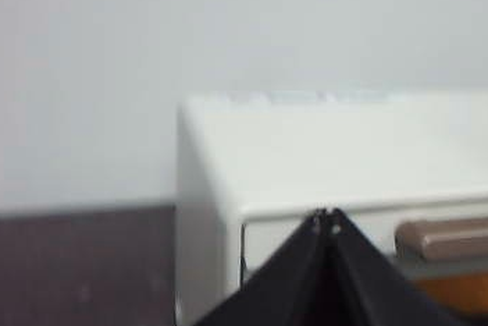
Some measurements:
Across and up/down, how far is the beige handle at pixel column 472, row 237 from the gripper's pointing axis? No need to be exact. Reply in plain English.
It's 7 centimetres right and 9 centimetres down.
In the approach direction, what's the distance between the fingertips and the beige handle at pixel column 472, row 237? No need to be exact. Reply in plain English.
The beige handle at pixel column 472, row 237: 14 centimetres.
